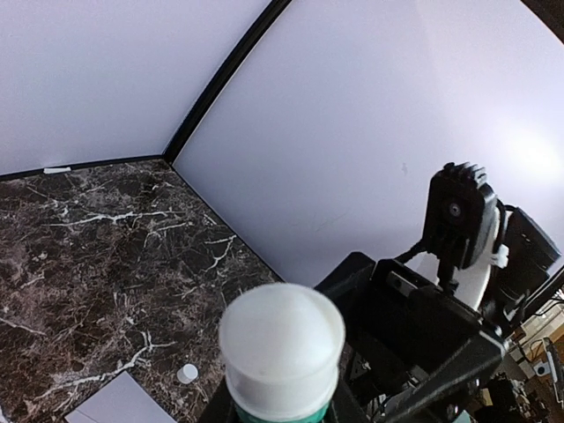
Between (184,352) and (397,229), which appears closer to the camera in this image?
(184,352)

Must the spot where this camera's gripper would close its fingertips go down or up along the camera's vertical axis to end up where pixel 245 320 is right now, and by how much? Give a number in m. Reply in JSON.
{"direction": "up", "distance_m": 0.036}

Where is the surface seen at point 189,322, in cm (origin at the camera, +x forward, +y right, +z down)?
(45.9, -14.0, 18.0)

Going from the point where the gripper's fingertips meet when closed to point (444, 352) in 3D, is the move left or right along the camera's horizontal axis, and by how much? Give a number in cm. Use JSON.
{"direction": "right", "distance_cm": 9.7}

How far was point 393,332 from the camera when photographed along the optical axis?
17.8cm

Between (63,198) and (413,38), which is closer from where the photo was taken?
(63,198)

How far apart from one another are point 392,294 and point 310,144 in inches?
22.38

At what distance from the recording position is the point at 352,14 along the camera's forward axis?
60.7cm

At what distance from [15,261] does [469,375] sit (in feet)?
1.634

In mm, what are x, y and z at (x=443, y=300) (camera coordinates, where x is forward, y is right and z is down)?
(155, 100, 52)

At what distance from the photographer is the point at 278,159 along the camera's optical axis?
751 millimetres

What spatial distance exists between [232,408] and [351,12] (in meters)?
0.783

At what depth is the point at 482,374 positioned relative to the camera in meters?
0.109

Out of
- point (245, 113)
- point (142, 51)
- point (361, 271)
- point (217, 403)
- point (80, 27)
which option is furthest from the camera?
point (245, 113)

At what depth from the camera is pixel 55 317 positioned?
0.308m

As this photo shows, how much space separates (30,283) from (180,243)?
1.040 feet

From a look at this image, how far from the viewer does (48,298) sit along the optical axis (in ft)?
1.044

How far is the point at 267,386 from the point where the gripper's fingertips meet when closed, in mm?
55

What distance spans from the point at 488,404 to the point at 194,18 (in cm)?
395.4

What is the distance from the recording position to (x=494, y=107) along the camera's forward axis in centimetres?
53.4

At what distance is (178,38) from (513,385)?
402.1 cm

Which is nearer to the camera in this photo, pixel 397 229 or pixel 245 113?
pixel 397 229

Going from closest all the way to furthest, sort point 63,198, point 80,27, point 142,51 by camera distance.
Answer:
1. point 80,27
2. point 63,198
3. point 142,51

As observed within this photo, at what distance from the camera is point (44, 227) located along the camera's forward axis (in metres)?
0.385

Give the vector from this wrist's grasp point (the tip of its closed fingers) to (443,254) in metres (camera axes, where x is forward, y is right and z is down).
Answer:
(0.066, 0.097, -0.030)

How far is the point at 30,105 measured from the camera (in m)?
0.357

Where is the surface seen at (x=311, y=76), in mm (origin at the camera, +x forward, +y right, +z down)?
(677, 89, -329)
